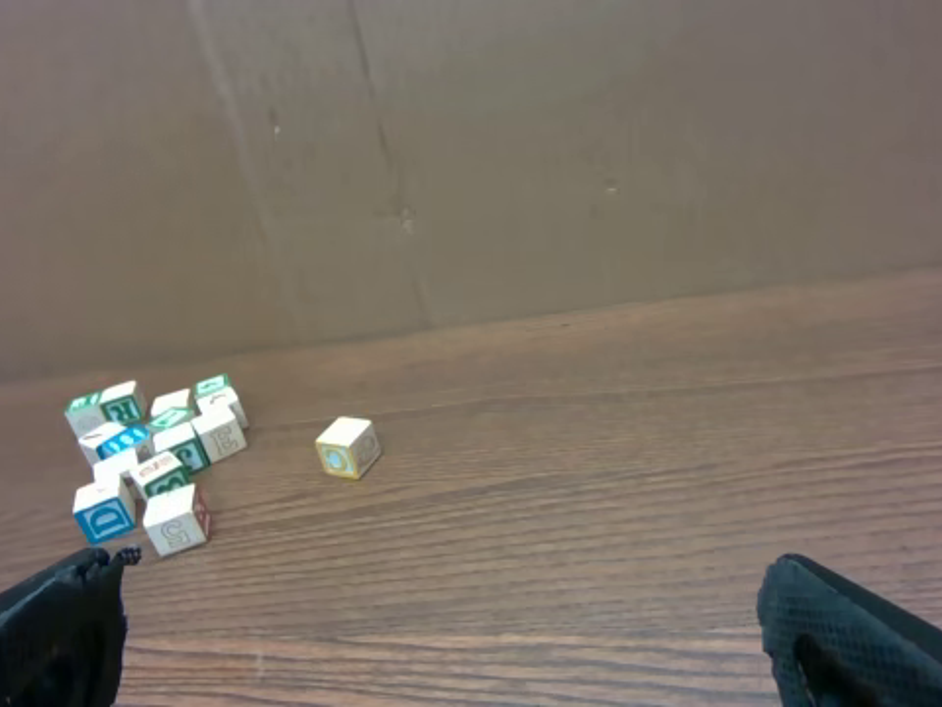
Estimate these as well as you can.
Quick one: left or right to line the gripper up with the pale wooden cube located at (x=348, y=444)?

left

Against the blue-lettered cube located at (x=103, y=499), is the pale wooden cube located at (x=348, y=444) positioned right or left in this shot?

right

